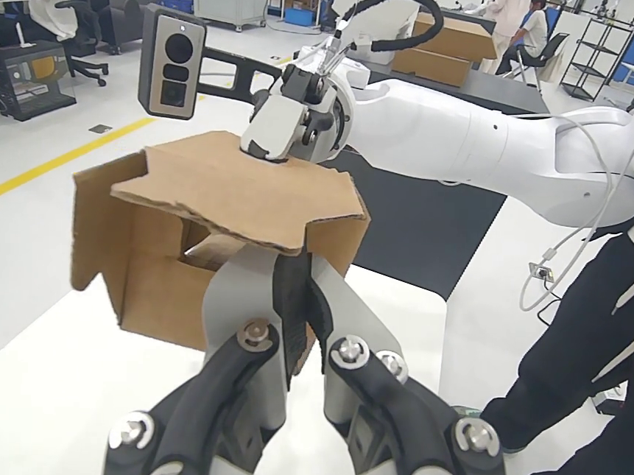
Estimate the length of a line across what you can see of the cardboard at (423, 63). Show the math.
Real size: about 20.8 cm
Edge pixels: (394, 56), (466, 74)
Size in pixels = sqrt((466 - 394)^2 + (74 - 56)^2) = 74 px
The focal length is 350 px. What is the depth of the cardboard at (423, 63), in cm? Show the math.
Depth = focal length * real size / size in pixels = 350 * 20.8 / 74 = 98.4 cm
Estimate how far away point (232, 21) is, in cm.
532.9
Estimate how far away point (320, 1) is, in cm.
610.6
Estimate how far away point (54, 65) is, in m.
2.506
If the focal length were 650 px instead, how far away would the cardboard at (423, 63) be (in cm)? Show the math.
Depth = focal length * real size / size in pixels = 650 * 20.8 / 74 = 182.7 cm
